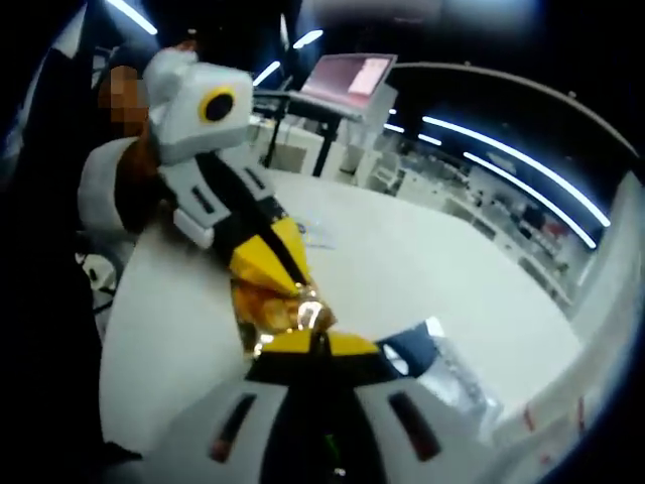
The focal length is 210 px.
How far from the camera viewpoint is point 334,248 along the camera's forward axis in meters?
0.23

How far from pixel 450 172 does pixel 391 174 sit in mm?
2585

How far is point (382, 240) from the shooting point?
297 mm

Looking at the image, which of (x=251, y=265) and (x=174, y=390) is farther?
(x=251, y=265)

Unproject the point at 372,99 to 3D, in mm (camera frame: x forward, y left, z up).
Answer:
(476, -141, 384)

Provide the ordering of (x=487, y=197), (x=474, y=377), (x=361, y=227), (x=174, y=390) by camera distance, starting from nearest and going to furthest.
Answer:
(x=174, y=390) < (x=474, y=377) < (x=361, y=227) < (x=487, y=197)

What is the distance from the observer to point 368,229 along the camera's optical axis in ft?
1.03

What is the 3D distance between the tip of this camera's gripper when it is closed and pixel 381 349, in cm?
3.6

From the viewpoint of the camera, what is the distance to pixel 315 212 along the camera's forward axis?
0.991ft

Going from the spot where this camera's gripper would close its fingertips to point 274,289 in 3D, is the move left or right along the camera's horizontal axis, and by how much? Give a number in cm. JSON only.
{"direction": "left", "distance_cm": 4.2}

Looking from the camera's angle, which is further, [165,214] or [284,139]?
[284,139]

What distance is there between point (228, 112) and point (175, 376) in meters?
0.16

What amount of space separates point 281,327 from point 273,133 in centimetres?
147.3

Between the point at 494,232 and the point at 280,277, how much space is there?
2.62 meters

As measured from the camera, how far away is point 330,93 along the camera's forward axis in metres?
0.57

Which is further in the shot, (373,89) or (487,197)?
(487,197)

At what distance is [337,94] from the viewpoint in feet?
1.81

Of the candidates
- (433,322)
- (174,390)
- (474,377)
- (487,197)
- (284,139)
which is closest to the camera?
(174,390)

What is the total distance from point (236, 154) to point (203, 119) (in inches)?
1.95

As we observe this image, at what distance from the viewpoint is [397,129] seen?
437.6cm

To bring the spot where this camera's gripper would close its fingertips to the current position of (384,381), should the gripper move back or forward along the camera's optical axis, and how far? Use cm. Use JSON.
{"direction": "back", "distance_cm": 6.9}

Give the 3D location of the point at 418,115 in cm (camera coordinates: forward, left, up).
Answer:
(399.0, -231.5, 292.9)

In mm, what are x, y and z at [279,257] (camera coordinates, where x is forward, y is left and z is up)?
(145, 29, -13)

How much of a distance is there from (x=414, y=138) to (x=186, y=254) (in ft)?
17.82

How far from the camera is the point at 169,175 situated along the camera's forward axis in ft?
0.37

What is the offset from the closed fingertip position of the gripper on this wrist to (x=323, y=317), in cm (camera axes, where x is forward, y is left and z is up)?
(1.2, 1.0, 0.1)

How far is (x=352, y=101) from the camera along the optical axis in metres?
0.51
